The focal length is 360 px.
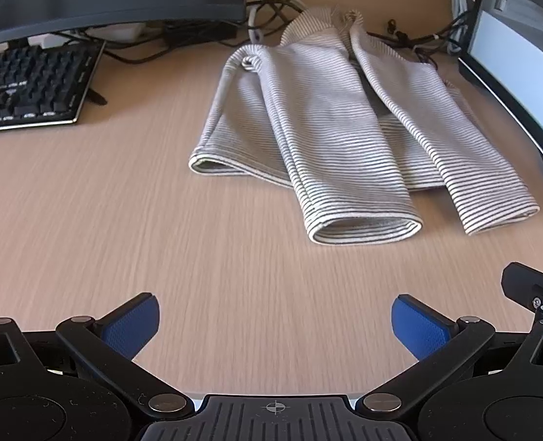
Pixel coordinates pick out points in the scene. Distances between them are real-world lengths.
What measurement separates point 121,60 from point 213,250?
36.1 cm

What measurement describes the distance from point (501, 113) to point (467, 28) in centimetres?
16.3

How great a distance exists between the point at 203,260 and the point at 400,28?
0.552 m

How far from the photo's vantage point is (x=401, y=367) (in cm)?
19.8

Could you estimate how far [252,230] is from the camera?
0.869 ft

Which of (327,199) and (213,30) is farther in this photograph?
(213,30)

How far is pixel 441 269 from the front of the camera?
0.812 ft

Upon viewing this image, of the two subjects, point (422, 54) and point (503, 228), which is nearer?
point (503, 228)

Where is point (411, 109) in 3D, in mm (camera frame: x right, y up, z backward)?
(146, 114, -346)

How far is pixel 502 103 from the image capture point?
42.3cm

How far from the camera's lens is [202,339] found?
20.7 cm

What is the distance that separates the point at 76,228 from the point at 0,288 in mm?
81

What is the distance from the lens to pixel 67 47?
1.213 feet

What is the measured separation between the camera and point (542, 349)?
7.4 cm

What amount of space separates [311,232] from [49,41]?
17.92 inches

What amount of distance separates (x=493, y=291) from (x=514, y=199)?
89 mm

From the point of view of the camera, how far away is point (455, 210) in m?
0.290

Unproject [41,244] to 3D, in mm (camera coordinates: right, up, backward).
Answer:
(-180, -20, -243)

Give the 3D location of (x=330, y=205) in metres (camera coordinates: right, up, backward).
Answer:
(0.041, 0.010, -0.251)

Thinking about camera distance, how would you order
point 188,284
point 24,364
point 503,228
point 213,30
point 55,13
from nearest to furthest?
1. point 24,364
2. point 188,284
3. point 503,228
4. point 55,13
5. point 213,30

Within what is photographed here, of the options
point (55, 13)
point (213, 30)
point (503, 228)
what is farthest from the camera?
point (213, 30)

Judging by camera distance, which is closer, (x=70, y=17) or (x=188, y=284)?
(x=188, y=284)

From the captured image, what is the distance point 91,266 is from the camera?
0.235 meters
